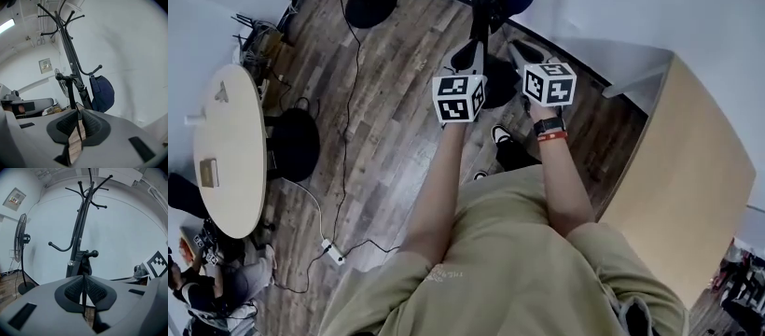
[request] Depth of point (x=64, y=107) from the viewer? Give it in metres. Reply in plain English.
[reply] Along the camera's viewing axis, point (x=64, y=107) is 2.03 m out.
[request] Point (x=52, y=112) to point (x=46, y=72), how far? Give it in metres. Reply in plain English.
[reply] The 3D distance between point (x=52, y=112) and point (x=46, y=72) comes to 1.64 m.
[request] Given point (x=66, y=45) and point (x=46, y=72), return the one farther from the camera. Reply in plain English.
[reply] As for point (x=66, y=45) and point (x=46, y=72), the farther away is point (x=46, y=72).
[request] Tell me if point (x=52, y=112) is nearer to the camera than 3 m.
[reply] Yes.
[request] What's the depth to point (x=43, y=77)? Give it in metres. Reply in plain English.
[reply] The camera sees point (x=43, y=77) at a depth of 1.59 m.
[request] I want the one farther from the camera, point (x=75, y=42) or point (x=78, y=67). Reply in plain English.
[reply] Looking at point (x=75, y=42) and point (x=78, y=67), the one further back is point (x=75, y=42).
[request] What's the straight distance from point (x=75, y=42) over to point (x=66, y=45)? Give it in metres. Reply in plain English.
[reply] The distance separating point (x=75, y=42) and point (x=66, y=45) is roughly 0.87 m.
